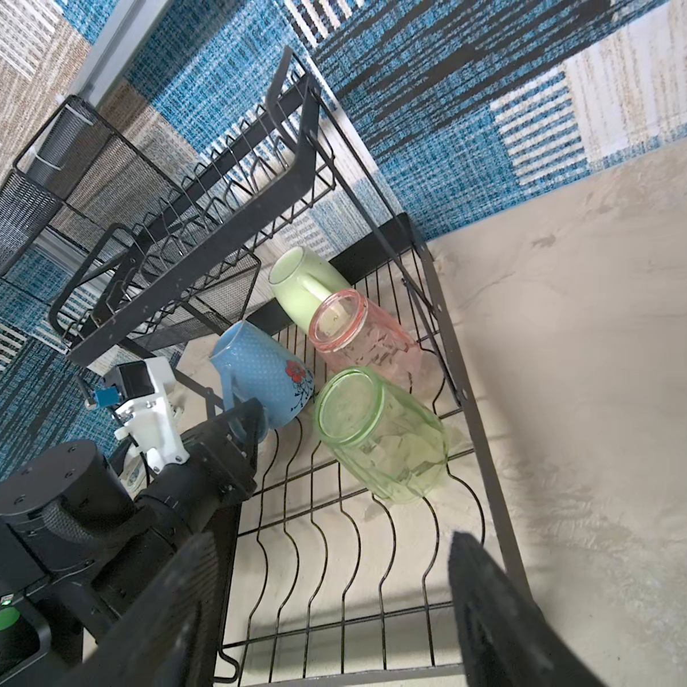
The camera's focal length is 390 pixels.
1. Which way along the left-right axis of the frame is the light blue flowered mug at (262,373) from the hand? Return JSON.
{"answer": "left"}
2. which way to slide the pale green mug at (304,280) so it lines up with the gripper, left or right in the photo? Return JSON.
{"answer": "right"}
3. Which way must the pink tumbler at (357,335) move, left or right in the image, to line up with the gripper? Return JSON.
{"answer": "left"}
